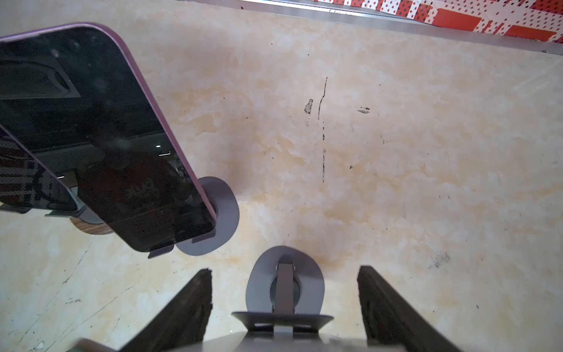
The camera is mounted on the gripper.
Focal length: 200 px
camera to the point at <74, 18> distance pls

316 mm.

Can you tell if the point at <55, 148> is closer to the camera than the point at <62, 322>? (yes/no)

Yes.

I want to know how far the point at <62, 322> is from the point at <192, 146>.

220 mm.

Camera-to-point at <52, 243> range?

230 mm.

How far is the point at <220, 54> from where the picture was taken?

298 mm.

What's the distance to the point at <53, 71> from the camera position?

93 mm.

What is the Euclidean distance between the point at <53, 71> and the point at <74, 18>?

369 mm.

